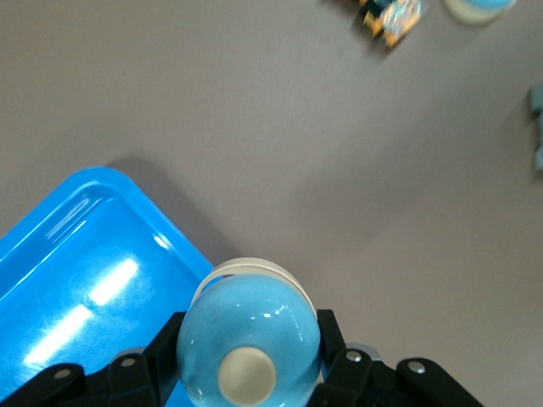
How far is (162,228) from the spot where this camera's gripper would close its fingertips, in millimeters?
127

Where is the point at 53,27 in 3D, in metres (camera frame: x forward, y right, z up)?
(0.274, -0.185, 0.150)

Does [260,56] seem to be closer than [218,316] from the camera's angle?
No

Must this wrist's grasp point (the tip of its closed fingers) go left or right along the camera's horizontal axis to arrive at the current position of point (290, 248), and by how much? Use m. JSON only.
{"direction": "right", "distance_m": 0.026}

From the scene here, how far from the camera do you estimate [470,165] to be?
293 millimetres

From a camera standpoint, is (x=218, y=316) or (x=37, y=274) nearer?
(x=218, y=316)

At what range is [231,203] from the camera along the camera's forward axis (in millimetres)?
288

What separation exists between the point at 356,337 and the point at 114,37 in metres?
0.338

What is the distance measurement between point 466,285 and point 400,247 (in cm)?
7.3

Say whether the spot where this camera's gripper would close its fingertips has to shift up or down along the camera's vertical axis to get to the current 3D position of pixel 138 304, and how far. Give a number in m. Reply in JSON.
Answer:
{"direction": "down", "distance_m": 0.028}

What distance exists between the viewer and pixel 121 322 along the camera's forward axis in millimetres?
288

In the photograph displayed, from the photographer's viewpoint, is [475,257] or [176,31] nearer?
[176,31]

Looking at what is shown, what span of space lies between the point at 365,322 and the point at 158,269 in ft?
0.629

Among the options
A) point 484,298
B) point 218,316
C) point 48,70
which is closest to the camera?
point 218,316

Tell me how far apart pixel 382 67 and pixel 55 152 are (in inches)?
11.50

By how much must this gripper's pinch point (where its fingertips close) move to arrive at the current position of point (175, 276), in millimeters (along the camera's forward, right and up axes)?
(123, -75, -3)

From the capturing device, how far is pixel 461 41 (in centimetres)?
28.6

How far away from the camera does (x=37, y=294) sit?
28.3cm

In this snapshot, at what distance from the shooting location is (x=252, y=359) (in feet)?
0.373

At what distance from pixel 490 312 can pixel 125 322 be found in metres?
0.332

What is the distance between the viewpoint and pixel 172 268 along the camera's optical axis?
0.286m

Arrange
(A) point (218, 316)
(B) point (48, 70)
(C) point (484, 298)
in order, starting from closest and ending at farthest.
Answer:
(A) point (218, 316) → (B) point (48, 70) → (C) point (484, 298)

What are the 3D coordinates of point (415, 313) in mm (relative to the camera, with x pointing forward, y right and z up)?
(299, 130, -99)

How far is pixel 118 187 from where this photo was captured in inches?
9.93

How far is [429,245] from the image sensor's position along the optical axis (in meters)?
0.296

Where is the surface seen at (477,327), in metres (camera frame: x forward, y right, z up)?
(0.302, 0.189, -0.114)

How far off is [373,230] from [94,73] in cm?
27.8
